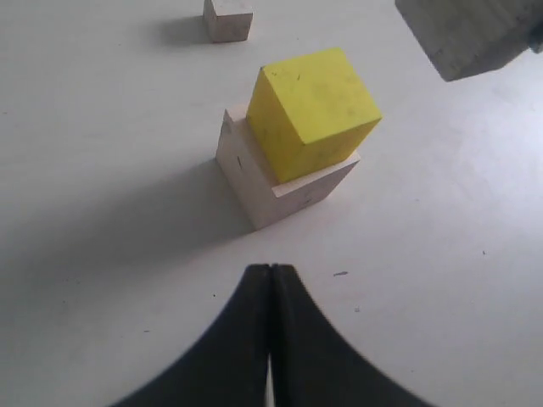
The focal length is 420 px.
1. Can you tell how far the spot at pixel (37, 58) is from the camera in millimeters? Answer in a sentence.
It's about 390 mm away.
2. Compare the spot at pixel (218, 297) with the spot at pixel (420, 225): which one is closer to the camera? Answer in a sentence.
The spot at pixel (218, 297) is nearer.
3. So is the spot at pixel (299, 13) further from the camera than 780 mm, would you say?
No
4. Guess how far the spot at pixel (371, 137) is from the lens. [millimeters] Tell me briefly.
Close to 434 mm.
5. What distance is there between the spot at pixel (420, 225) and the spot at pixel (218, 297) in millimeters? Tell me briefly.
Approximately 204 mm.
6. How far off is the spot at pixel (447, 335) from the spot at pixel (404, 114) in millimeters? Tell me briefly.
Just about 226 mm.
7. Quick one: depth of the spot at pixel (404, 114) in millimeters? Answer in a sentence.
Its depth is about 456 mm.
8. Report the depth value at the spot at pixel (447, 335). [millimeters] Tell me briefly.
Approximately 360 mm.
